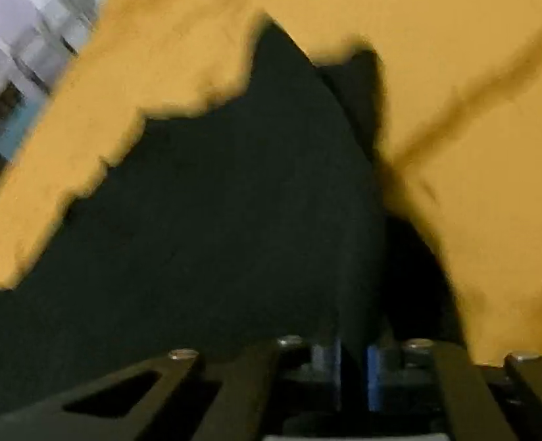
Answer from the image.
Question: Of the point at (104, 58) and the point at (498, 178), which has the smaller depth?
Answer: the point at (498, 178)

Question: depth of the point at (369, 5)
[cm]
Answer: 35.0cm

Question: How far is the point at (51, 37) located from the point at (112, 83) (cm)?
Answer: 93.9cm

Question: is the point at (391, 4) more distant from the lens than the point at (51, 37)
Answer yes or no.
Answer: no

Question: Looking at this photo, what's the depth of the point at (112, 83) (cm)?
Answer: 93.4cm

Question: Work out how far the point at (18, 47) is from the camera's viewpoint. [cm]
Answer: 169.7cm

